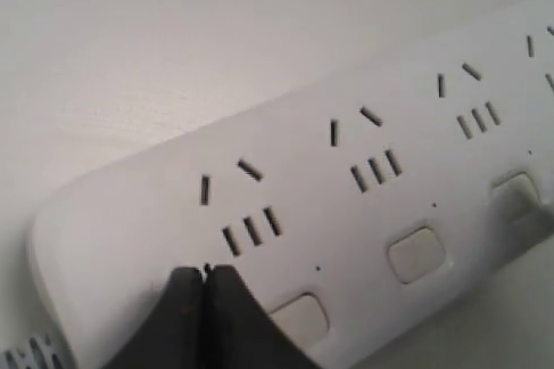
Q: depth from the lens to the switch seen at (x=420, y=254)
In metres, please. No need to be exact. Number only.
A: 0.16
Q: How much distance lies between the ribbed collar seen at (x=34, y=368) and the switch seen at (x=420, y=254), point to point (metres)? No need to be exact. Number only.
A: 0.11
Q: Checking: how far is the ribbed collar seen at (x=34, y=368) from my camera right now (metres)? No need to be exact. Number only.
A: 0.13
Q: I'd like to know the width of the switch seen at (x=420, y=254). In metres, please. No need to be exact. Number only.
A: 0.01
